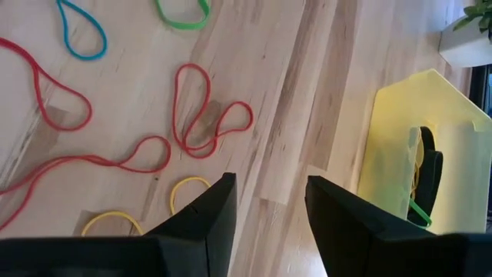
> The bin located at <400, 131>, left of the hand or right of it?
right
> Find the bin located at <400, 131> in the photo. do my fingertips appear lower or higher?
lower
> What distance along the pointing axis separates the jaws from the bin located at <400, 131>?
18 centimeters
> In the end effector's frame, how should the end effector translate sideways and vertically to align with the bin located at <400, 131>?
16 centimeters right / 4 centimeters down
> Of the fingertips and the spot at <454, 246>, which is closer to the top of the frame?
the fingertips
